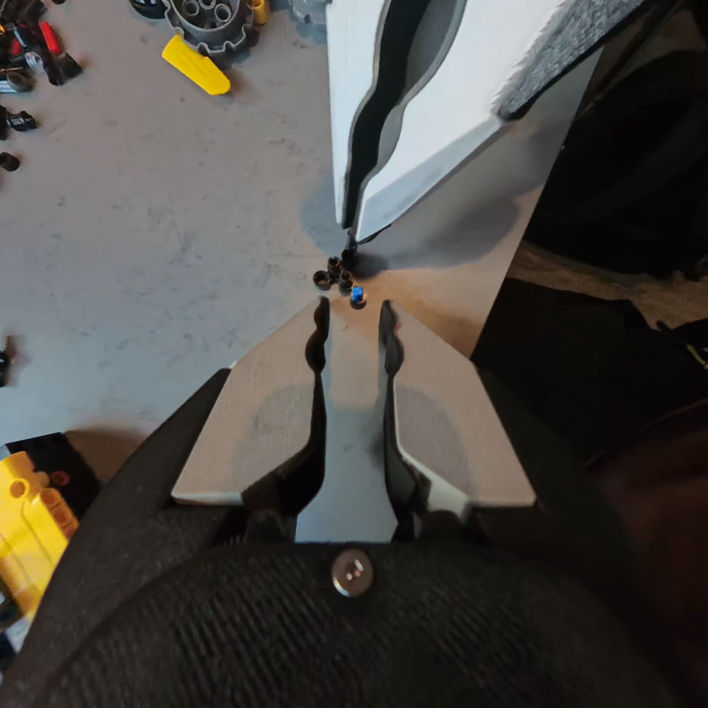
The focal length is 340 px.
Q1. Give me the range from the camera to pixel (663,432).
A. 14.5 inches B. 8.5 inches C. 24.8 inches
A1. B. 8.5 inches

Q2. From where this photo was taken, how far away is pixel (67,93)?
A. 6.4 inches B. 13.1 inches
A2. A. 6.4 inches

Q3. Which one is deeper in the image, pixel (655,444) or pixel (142,50)?
A. pixel (142,50) B. pixel (655,444)
A3. B. pixel (655,444)

Q4. From the camera, how far is pixel (238,330)?
A. 12.1 inches B. 4.4 inches C. 8.6 inches D. 6.2 inches
A4. D. 6.2 inches

Q5. what is distance of pixel (627,207) to the camera
A. 5.7 inches B. 43.6 inches C. 11.3 inches D. 22.2 inches
A5. D. 22.2 inches

Q6. What distance is pixel (393,450) from the camera at?
A. 1.5 inches B. 3.0 inches C. 0.7 inches
A6. B. 3.0 inches

